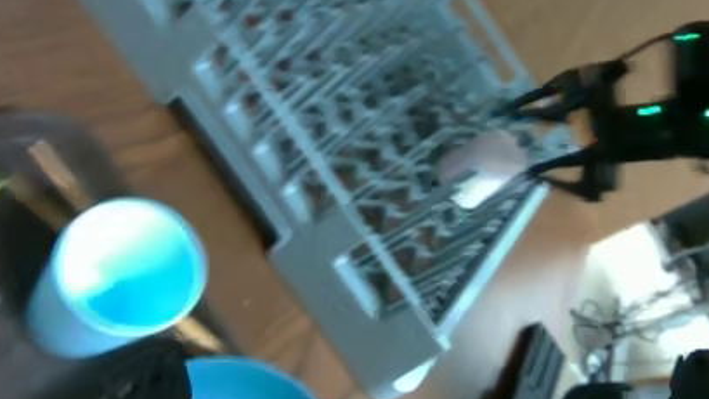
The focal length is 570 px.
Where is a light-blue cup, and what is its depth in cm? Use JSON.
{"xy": [122, 281], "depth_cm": 34.9}
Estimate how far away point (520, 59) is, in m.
0.922
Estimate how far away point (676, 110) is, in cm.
50.8
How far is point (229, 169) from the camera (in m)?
0.492
